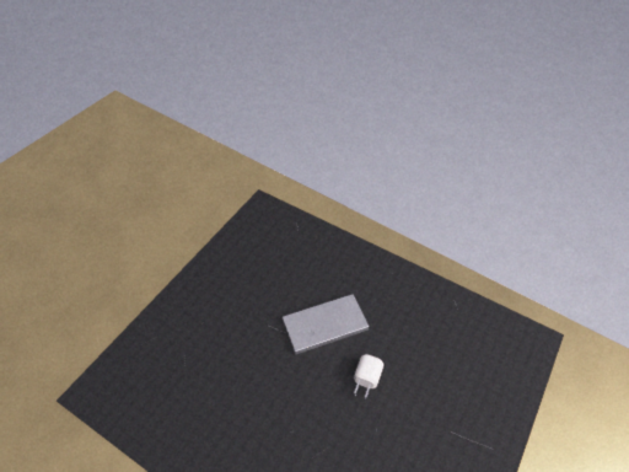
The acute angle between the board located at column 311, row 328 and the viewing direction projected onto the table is 69 deg.
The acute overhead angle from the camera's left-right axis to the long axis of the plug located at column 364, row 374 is 68 deg.
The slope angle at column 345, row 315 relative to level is 0 deg.
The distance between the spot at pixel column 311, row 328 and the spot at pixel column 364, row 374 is 9.1 cm.
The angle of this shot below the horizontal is 52 deg.
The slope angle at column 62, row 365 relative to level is 0 deg.
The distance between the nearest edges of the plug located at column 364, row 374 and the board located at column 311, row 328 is 3.7 cm.
